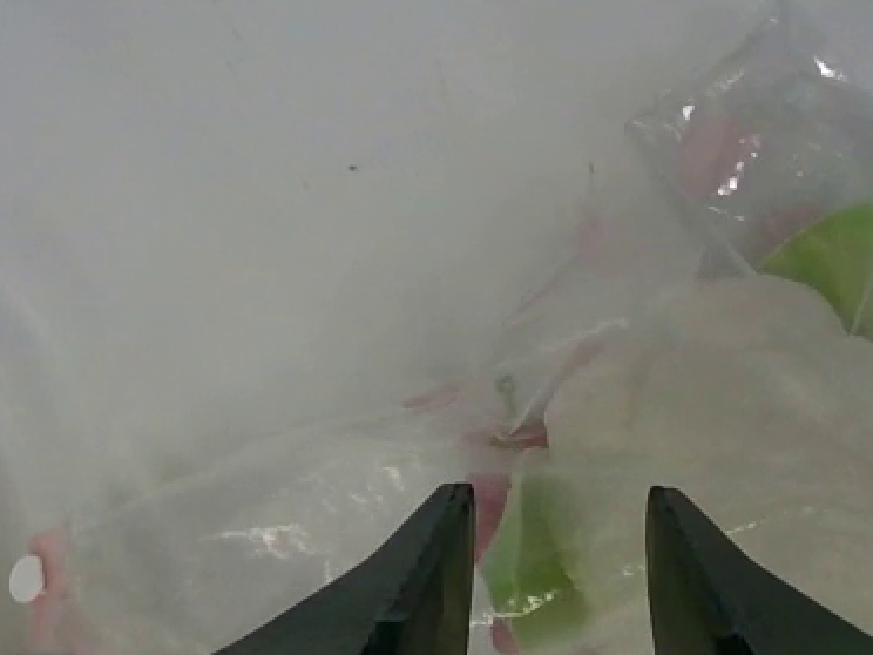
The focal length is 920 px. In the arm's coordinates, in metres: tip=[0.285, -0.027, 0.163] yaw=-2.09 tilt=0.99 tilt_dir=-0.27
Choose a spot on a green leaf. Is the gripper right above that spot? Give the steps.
Green leaf: pixel (831, 257)
Where the gripper would land: (728, 486)
Error right in the image ≈ 0.034 m
Error up in the image ≈ 0.068 m
Image right, in the arm's axes = (cos(yaw), sin(yaw)) = (cos(-2.09), sin(-2.09)) = (-0.496, -0.868)
Image up, in the arm's axes = (-sin(yaw), cos(yaw)) = (0.868, -0.496)
Move = error right · image right + error up · image up = 0.034 · (-0.496, -0.868) + 0.068 · (0.868, -0.496) = (0.042, -0.063) m
Goal = tip + move = (0.285, -0.027) + (0.042, -0.063) = (0.327, -0.090) m
Length of the move = √(0.042² + (-0.063)²) = 0.076 m
Lined up (within 0.02 m)? 0.076 ≥ 0.02, so no
